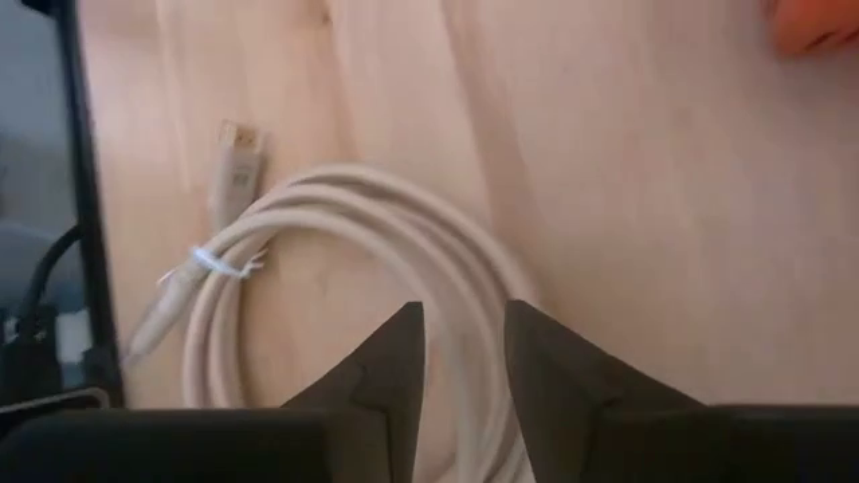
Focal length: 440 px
gripper approach offset of the orange basket seen at [812, 24]: 2.4 cm.
the orange basket seen at [812, 24] horizontal offset from tool tip: Right 8.5 cm.
